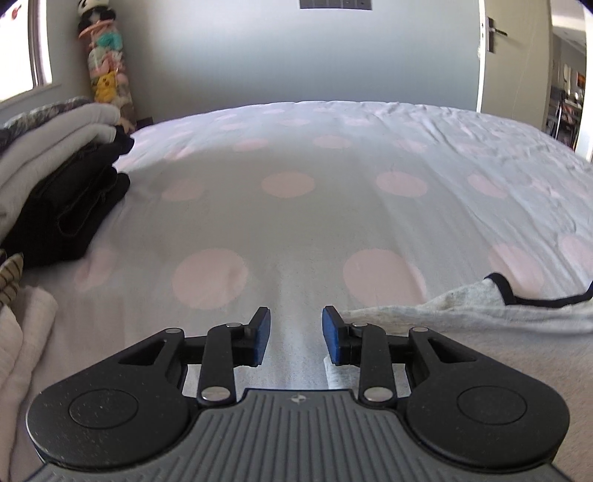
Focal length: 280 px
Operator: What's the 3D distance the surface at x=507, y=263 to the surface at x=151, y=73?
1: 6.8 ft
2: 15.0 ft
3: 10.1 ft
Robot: 1
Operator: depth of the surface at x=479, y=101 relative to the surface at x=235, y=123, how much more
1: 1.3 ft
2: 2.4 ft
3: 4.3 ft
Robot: 2
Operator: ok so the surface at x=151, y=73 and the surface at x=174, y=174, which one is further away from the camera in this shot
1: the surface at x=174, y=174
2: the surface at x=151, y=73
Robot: 2
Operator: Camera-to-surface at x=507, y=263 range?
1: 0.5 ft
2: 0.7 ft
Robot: 2
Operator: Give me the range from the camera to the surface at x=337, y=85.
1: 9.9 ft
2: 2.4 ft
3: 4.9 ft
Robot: 3
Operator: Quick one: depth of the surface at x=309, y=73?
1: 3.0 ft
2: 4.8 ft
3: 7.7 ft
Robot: 2
